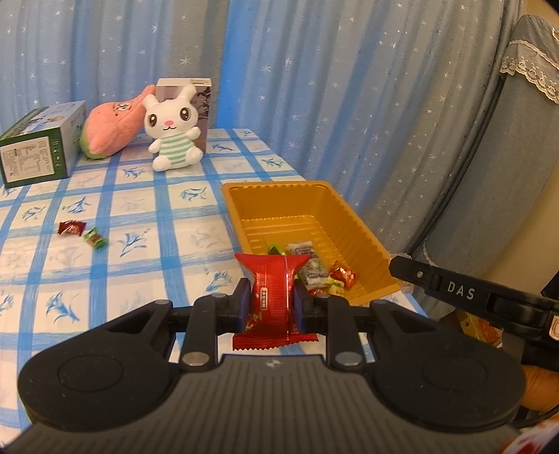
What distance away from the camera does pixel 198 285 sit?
354mm

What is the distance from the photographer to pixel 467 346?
53 millimetres

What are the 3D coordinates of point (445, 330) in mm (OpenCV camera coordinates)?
(55, 35, 64)

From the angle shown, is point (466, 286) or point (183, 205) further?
point (183, 205)

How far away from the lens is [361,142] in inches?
39.33

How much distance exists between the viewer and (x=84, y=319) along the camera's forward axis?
0.855ft

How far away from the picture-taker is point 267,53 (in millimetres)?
723

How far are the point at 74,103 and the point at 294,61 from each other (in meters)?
0.698

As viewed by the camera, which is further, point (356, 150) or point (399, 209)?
point (399, 209)

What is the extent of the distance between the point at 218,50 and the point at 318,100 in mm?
376

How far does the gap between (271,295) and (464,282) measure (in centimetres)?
11.1

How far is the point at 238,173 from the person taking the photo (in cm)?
60.8

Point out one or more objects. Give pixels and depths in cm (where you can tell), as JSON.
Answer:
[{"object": "pink plush", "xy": [111, 129], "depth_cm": 51.0}, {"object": "covered chair", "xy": [516, 139]}, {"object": "grey box", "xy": [202, 101], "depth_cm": 57.2}, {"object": "white rabbit plush", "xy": [173, 132], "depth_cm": 52.1}, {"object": "green box", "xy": [38, 153]}, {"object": "red snack packet", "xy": [271, 297], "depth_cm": 13.6}]

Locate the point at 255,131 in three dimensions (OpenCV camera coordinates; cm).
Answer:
(-6.0, -31.4, 88.5)

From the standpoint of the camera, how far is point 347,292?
1.281ft

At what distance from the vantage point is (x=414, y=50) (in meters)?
0.740

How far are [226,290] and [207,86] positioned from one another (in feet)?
1.552

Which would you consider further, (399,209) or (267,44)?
(399,209)
